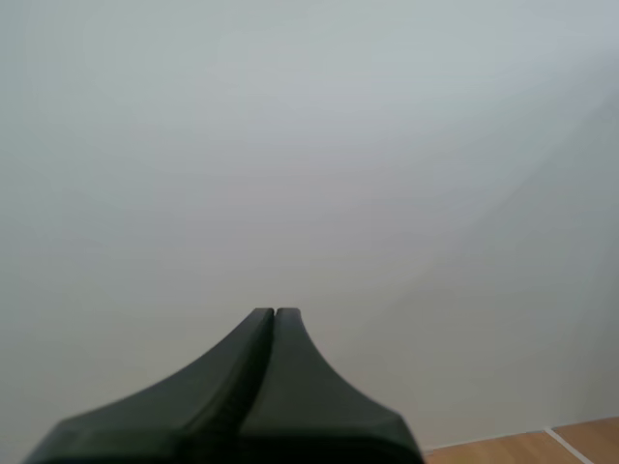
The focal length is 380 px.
how about point (432,284), is it farther than 40 centimetres from the camera
(Y/N)
Y
Work out how far point (502,443) is from point (508,135). In cm, please.
48.1 centimetres
Can you tell how far point (508,135) is from the camera (cm)?
55.9 centimetres
How far away from the viewer does point (333,222) sit (cm)?
52.9 centimetres
Need the farther of point (371,391) and point (150,186) from the camera.
point (371,391)
